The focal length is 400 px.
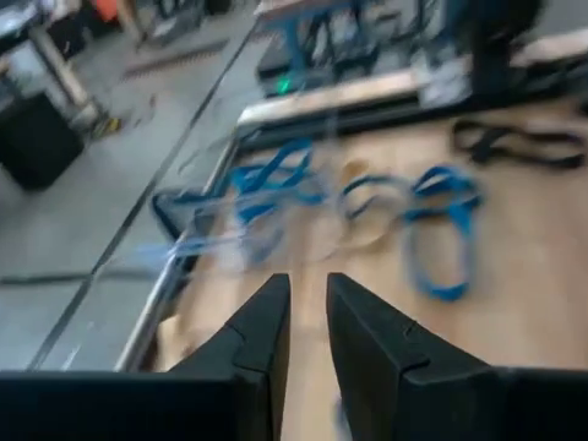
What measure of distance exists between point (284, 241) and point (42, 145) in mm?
3195

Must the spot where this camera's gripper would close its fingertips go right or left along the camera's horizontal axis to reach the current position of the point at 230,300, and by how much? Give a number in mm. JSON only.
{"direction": "left", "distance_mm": 70}

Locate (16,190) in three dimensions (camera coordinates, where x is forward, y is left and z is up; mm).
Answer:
(3129, 2279, 247)

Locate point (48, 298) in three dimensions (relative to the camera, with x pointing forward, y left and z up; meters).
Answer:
(1.953, 1.255, -0.397)

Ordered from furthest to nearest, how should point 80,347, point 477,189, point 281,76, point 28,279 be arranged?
point 28,279
point 281,76
point 80,347
point 477,189

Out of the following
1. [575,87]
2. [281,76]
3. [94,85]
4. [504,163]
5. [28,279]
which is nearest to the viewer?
[504,163]

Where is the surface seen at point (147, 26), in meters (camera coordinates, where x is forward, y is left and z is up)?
(5.268, 1.985, 2.627)

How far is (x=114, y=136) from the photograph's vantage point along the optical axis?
11.223 ft

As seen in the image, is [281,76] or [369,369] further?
[281,76]

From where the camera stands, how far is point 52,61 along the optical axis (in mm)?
3731

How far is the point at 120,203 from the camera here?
2.483 m

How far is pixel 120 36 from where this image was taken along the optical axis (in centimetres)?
556.8

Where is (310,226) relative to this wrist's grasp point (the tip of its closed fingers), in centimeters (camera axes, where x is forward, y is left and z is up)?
(34.2, -1.3, 1.4)

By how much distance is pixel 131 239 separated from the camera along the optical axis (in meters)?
2.139

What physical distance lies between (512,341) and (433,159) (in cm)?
24.5

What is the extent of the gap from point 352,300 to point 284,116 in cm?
59.0

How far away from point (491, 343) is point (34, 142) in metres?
3.384

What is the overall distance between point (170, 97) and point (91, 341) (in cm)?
269.9

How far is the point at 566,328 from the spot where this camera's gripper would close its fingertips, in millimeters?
270

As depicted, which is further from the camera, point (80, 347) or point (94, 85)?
point (94, 85)

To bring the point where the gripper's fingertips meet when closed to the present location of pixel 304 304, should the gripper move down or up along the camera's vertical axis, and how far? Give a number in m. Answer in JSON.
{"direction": "down", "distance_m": 0.059}

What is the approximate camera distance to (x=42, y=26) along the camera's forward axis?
3601 mm

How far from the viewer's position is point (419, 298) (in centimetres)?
34.5

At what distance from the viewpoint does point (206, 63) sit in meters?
4.227

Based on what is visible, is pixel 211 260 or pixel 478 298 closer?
pixel 478 298

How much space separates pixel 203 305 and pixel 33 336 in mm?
1813

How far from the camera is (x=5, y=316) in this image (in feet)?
6.368
